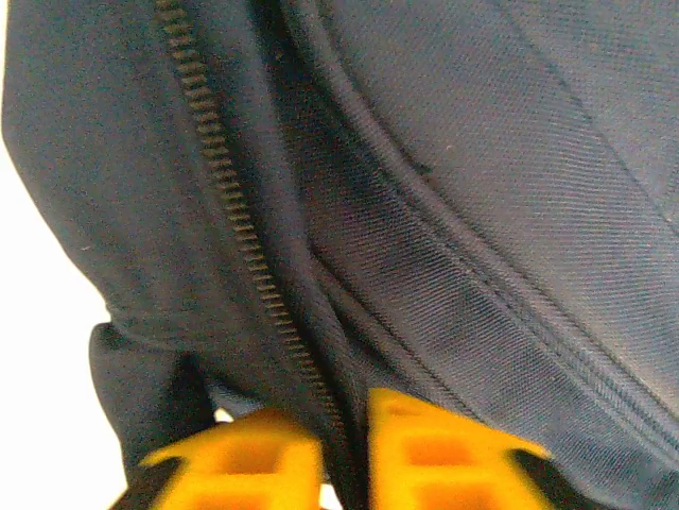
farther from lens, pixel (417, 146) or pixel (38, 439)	pixel (38, 439)
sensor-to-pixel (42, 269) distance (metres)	0.141
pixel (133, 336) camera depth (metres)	0.078
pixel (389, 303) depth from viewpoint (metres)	0.093
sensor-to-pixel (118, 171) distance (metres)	0.066
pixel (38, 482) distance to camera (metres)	0.158
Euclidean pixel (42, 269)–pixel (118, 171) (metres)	0.102
